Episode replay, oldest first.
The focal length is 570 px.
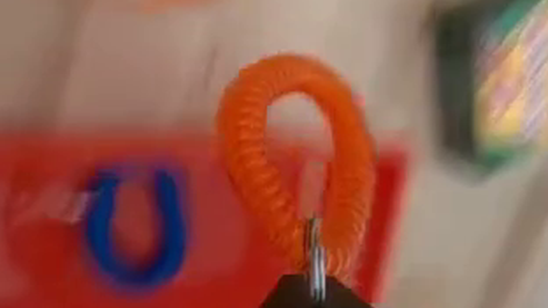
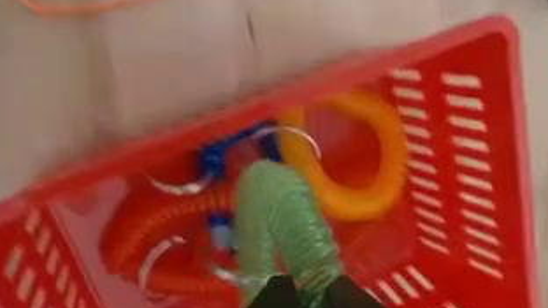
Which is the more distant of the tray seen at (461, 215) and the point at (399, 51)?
The tray seen at (461, 215).

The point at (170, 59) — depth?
19 centimetres.

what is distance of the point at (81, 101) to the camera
18 centimetres.

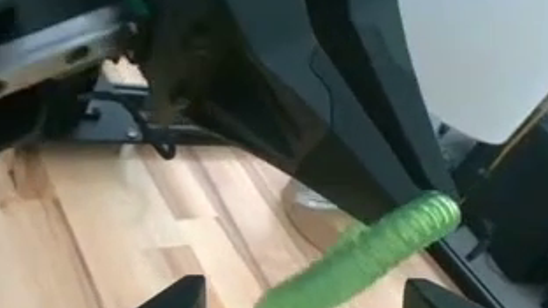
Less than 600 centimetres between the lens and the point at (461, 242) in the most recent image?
Yes.

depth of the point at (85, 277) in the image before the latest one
19 centimetres.

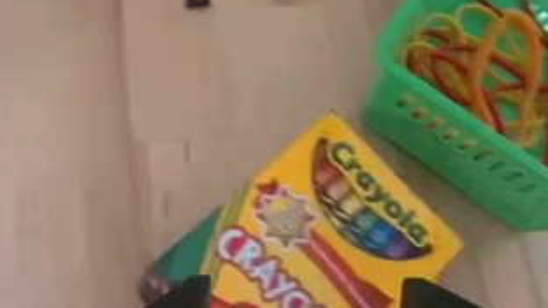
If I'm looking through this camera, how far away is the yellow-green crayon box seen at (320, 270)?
20 centimetres.

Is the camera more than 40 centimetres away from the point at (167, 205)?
No.

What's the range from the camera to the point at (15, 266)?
20 centimetres.

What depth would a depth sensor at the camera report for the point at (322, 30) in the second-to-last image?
15 centimetres.

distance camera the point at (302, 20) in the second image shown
20 centimetres.

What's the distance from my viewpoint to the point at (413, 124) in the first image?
26 centimetres.

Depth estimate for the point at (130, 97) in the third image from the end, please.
18 centimetres.

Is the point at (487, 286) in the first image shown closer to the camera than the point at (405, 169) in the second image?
No.

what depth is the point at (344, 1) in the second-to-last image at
14 centimetres.

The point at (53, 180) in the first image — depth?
20 centimetres.

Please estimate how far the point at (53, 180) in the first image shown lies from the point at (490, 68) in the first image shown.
17 centimetres.

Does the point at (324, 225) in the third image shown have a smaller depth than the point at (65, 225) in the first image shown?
No.

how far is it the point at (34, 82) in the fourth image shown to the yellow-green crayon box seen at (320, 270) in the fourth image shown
14 centimetres.

